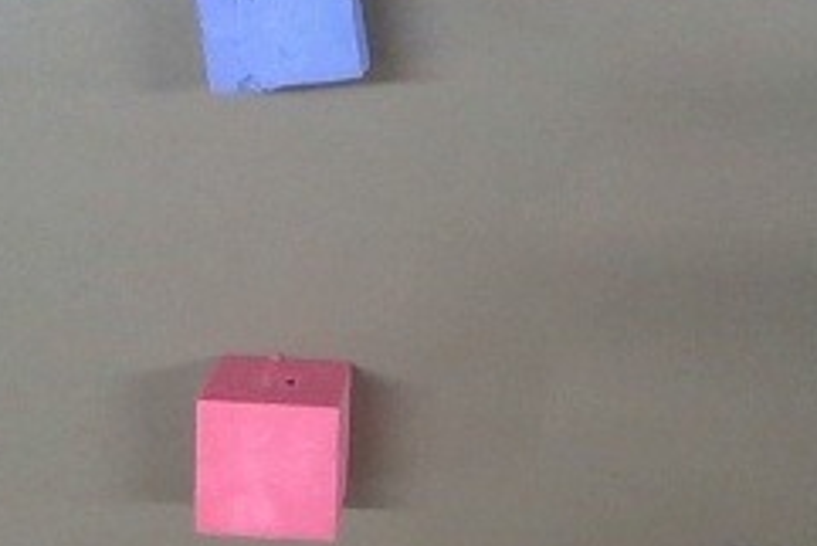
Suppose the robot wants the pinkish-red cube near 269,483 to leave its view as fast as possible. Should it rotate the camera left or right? Right
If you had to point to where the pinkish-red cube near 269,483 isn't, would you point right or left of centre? Right
